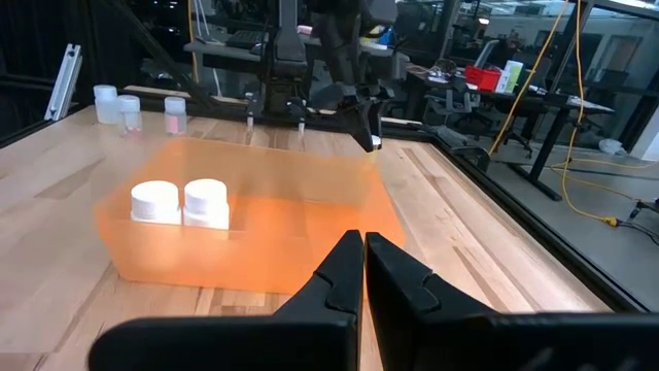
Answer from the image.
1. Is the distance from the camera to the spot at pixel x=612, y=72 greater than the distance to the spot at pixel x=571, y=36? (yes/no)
Yes.
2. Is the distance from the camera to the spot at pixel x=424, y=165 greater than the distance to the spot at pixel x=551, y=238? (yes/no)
Yes.
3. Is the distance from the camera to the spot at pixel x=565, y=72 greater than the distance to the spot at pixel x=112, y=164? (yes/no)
Yes.
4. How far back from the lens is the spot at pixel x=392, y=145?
743 millimetres.
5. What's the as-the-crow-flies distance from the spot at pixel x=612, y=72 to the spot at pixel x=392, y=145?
4385 millimetres.
